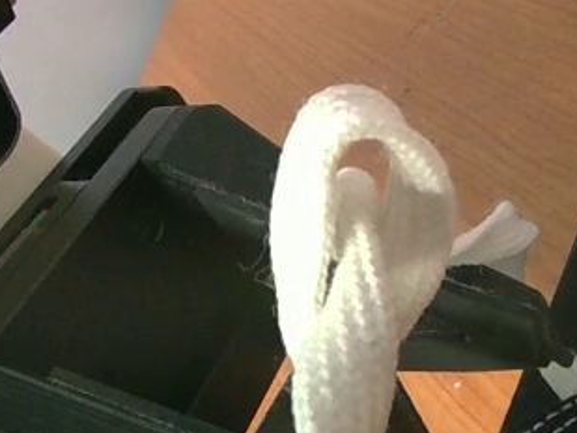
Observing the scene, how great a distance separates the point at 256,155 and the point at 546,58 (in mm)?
127

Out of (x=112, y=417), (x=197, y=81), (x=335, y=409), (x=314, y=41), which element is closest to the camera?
(x=335, y=409)

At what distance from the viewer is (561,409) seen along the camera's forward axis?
12.6 centimetres

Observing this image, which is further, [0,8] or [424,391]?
[424,391]

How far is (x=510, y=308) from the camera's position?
0.368 feet

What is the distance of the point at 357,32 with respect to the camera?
327 mm

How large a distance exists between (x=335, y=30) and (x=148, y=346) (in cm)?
23.9

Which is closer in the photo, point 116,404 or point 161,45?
point 116,404

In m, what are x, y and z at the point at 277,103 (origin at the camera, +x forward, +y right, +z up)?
(0.385, -0.006, 0.060)

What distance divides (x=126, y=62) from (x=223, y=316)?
552 millimetres

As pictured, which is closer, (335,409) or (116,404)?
(335,409)

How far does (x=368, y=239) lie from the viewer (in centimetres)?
8.0

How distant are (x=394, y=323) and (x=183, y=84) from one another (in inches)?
18.66

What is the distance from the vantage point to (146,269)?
0.461 ft

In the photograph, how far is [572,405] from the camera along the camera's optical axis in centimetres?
12.5

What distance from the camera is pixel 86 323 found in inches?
5.19

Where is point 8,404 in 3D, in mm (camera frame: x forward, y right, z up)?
(107, -39, -26)

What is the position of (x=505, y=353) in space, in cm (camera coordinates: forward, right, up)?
(11.4, 3.4, -2.1)

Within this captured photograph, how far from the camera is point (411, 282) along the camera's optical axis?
0.09 meters

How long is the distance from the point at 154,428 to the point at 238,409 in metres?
0.06

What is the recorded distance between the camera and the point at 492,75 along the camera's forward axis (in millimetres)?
243

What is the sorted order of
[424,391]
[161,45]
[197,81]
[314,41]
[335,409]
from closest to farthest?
1. [335,409]
2. [424,391]
3. [314,41]
4. [197,81]
5. [161,45]

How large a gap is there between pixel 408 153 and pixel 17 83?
62.8 cm
